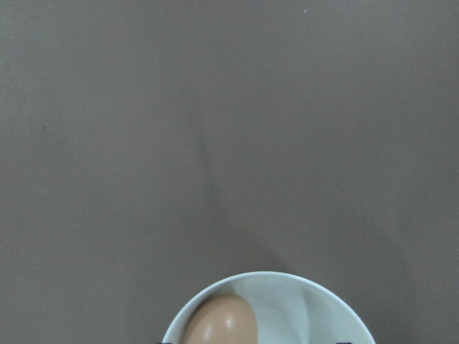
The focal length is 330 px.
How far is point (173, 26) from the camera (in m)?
0.24
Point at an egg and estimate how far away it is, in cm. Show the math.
Position in the image: (225, 320)
Edges: (191, 319), (255, 319)
Span in pixels = 255 - 191 = 64 px
Actual span ~ 3.8 cm
Depth = focal length * actual span / span in pixels = 330 * 3.8 / 64 = 19.6 cm
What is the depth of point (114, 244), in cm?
23.1
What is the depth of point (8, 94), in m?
0.24
